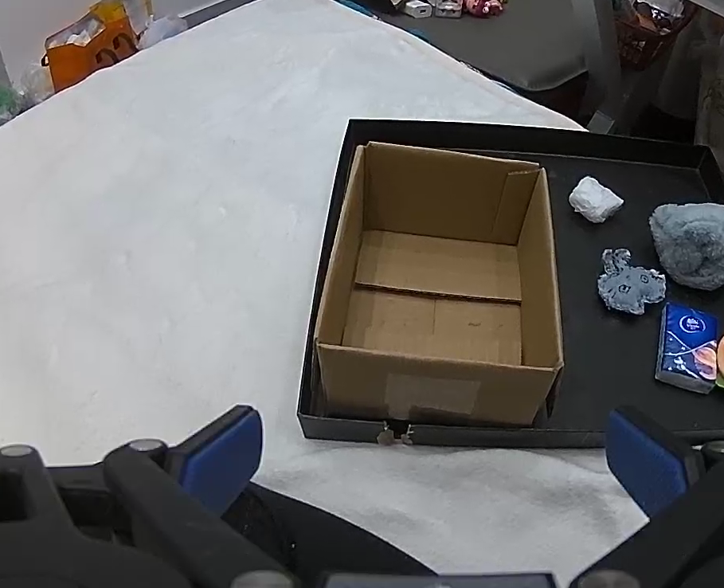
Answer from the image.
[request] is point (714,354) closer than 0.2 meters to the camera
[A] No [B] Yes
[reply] [A]
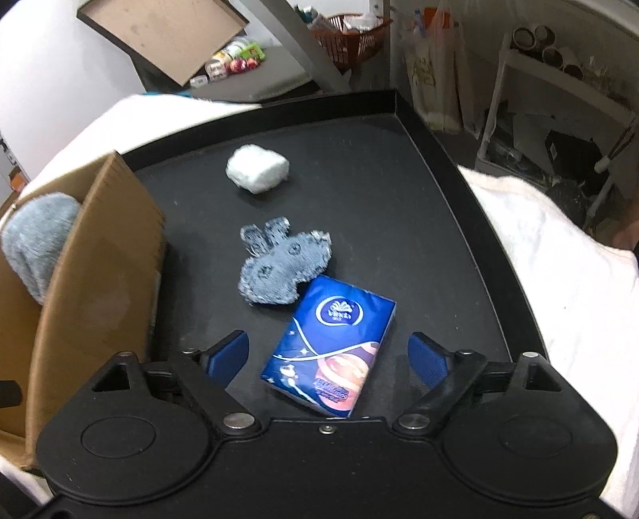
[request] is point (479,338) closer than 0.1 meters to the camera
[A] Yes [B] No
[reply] [B]
